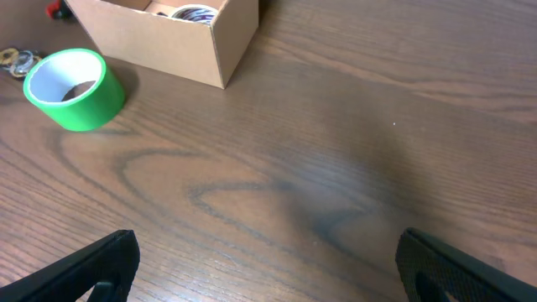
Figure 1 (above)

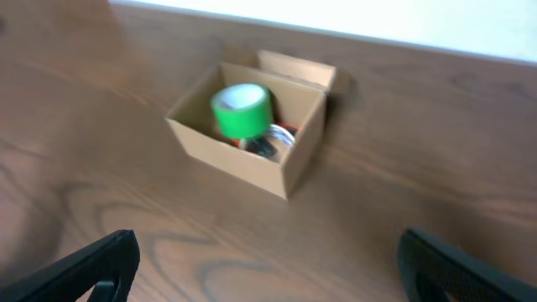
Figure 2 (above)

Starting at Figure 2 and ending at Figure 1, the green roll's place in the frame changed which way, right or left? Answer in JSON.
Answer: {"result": "left"}
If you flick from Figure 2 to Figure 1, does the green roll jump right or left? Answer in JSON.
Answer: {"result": "left"}
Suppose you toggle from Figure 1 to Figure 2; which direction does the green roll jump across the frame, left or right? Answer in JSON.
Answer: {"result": "right"}
